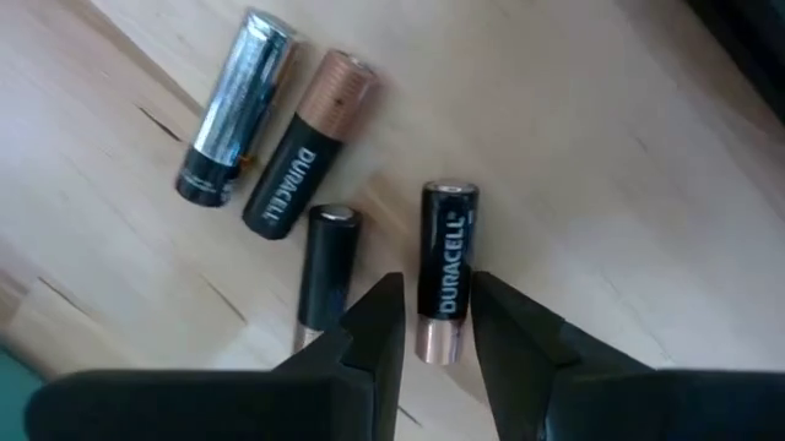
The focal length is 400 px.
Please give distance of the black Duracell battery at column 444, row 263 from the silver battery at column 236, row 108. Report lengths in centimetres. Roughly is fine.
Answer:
6 cm
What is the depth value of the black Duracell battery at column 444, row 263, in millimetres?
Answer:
96 mm
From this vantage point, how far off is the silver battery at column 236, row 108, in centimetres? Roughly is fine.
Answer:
9 cm
